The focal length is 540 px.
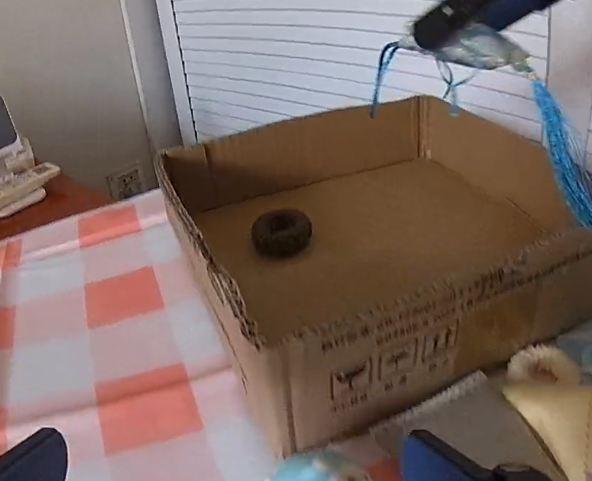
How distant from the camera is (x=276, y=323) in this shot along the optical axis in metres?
0.314

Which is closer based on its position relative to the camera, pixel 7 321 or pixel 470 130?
pixel 7 321

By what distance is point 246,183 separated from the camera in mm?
445

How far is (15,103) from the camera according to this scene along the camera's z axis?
855 mm

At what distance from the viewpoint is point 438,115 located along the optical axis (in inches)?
18.40

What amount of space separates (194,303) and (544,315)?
22.4 centimetres

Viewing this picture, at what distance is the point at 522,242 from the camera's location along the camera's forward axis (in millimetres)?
362

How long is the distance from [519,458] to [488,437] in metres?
0.018

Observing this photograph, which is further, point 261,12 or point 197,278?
point 261,12

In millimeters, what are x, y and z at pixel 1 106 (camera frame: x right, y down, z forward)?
(-387, -191, 633)

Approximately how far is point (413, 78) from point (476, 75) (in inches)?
3.69

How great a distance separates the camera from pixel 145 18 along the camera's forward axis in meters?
0.967

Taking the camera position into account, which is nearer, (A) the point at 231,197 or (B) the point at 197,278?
(B) the point at 197,278

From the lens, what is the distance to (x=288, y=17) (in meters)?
0.770

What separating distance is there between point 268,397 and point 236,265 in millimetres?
160

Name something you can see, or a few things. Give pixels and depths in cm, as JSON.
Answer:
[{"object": "brown scrunchie", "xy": [281, 231], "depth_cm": 38.8}, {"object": "cardboard box", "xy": [457, 320], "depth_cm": 24.3}, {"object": "yellow cloth", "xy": [559, 408], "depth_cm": 20.7}]

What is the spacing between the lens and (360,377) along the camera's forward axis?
23.3 cm

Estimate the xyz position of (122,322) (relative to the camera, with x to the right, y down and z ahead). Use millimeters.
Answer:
(-116, 54, 347)
